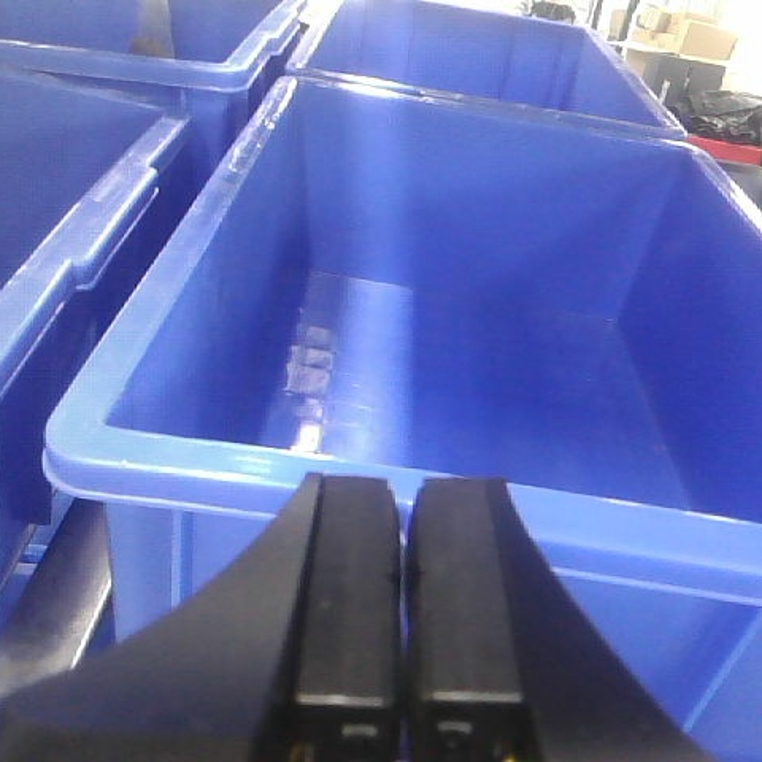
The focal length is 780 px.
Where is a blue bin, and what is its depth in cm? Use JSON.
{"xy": [429, 48], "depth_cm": 103.4}
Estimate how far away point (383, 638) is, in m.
0.085
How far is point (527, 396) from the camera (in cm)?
59.2
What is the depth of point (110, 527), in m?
0.264
